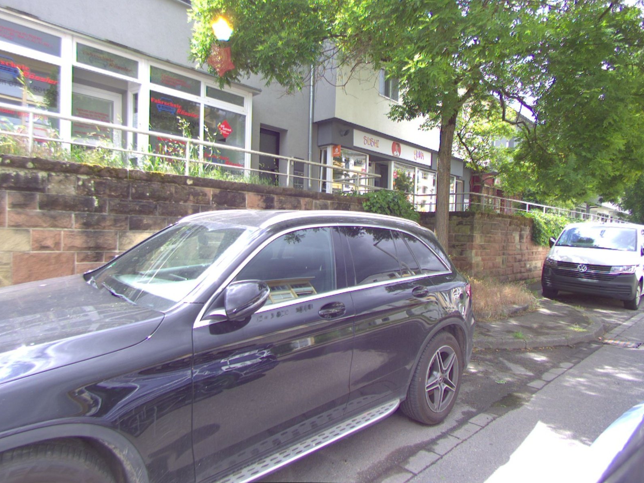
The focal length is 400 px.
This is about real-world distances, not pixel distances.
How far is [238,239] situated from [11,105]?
278cm

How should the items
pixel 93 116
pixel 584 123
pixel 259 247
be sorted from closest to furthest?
pixel 259 247 < pixel 93 116 < pixel 584 123

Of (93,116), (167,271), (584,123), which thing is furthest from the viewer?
(584,123)

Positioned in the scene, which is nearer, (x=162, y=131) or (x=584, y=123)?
(x=162, y=131)

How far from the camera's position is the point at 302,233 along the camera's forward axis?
2719 mm

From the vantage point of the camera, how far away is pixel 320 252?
2.78m

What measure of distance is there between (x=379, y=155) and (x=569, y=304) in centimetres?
735

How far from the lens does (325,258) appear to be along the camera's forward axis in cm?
267

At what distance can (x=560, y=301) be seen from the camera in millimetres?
8857

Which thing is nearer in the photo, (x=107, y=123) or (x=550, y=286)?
(x=107, y=123)

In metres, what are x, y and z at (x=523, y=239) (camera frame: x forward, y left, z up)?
(11.79, -5.67, 0.06)

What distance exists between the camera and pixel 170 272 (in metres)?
3.12

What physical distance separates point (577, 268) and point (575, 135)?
503 cm

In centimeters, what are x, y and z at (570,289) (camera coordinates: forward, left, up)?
(1002, -589, -109)

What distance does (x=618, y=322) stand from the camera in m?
7.65

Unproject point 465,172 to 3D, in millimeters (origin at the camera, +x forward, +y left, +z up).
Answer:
(19447, -6717, 3160)

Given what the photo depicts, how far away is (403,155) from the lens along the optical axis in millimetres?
14507

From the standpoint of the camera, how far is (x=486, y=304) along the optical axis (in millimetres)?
6799

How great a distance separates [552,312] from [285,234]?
6890mm

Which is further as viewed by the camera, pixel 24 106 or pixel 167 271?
pixel 24 106

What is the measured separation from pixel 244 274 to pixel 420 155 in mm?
12949

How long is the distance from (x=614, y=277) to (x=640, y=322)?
174 cm

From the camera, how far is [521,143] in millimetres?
10220
